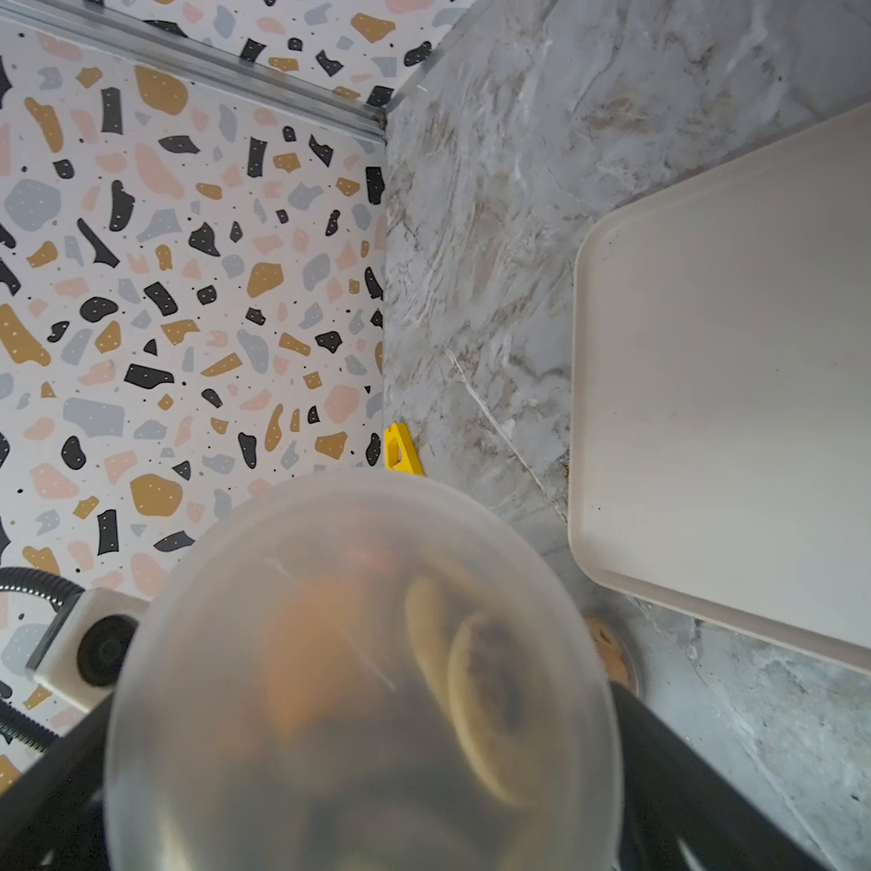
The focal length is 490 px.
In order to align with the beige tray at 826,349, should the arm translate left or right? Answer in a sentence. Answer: To reach the beige tray at 826,349, the hand has to go right.
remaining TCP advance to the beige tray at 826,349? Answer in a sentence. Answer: Measured along the approach axis, the fingertips are short of the beige tray at 826,349 by 0.198m.
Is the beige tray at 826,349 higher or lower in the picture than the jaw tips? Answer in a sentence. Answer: The beige tray at 826,349 is higher in the picture.
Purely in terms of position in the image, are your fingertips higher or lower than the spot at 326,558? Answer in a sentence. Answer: The fingertips are lower in the image.
